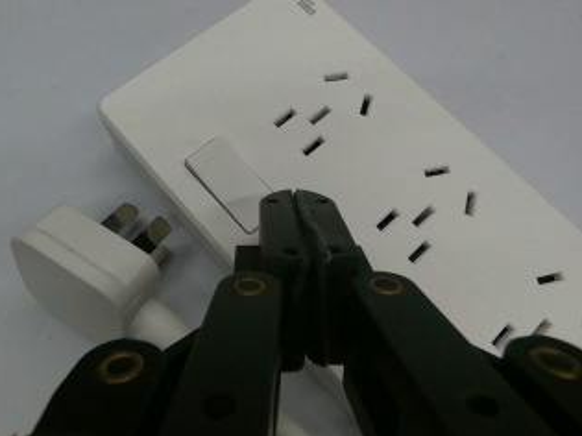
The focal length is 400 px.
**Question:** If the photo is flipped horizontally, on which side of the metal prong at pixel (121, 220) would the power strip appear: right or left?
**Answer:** Left

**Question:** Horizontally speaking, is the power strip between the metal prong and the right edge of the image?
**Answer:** Yes

